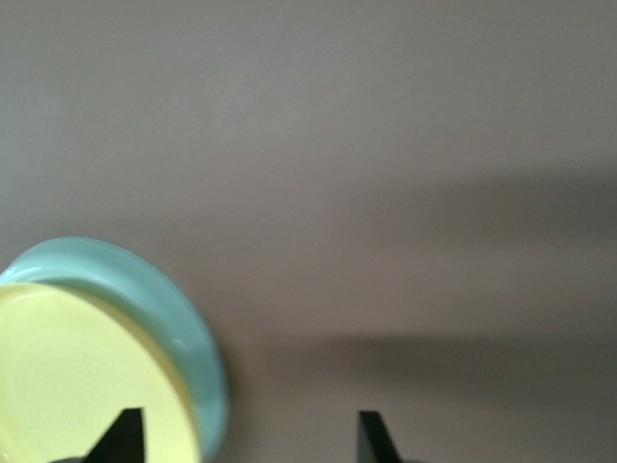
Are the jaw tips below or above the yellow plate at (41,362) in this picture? Below.
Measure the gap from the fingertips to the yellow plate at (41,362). 0.191 m.
